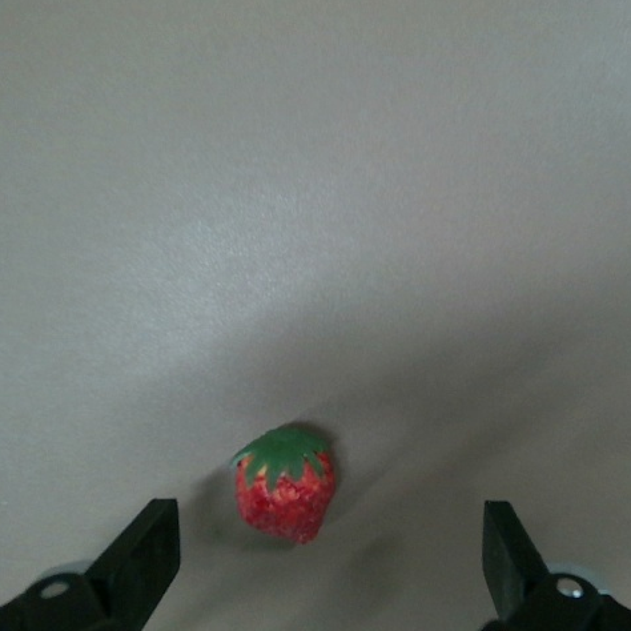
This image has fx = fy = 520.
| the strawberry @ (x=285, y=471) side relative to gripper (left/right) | left |
